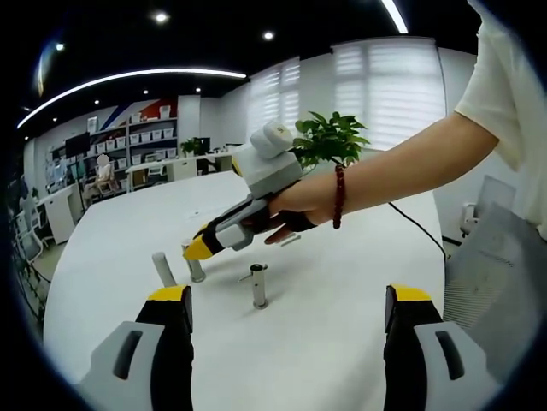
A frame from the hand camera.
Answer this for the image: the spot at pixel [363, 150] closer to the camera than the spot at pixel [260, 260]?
no

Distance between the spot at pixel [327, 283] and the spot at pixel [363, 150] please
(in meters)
2.45

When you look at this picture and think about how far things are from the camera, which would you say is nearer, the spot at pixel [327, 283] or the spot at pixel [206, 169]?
spot at pixel [327, 283]

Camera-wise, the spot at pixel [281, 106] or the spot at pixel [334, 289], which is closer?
spot at pixel [334, 289]

